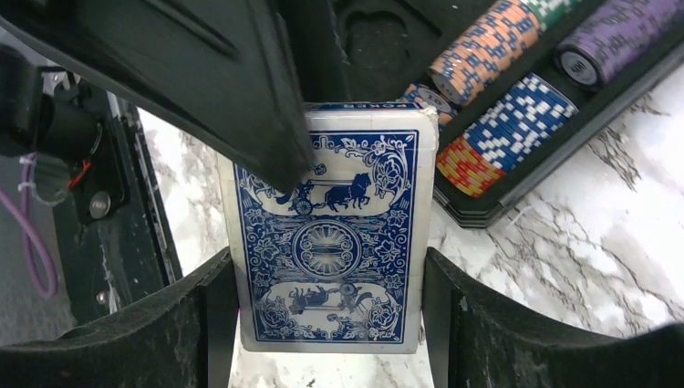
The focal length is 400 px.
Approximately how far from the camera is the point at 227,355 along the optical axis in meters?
0.120

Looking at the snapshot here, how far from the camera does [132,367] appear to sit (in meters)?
0.068

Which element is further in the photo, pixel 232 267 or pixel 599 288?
pixel 599 288

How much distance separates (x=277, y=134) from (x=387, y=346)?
8.7cm

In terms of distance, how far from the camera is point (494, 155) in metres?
0.247

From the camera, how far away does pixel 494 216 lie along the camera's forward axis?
0.839ft

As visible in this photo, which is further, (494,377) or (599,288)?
(599,288)

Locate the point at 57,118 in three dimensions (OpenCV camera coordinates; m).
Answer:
(-0.293, -0.078, 0.409)

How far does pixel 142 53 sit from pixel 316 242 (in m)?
0.069

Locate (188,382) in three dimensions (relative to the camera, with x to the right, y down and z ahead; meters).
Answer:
(-0.036, 0.044, 0.091)

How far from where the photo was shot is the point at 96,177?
45.1cm

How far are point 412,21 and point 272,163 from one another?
9.93 inches

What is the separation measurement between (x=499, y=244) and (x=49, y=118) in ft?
1.461

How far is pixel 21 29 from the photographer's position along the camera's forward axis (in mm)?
87

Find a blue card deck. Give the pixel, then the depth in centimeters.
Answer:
[333, 247], 12.5 centimeters

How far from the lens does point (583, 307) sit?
26.8 centimetres

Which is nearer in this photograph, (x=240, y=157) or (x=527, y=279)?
(x=240, y=157)

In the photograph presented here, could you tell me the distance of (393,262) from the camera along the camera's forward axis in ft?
0.414
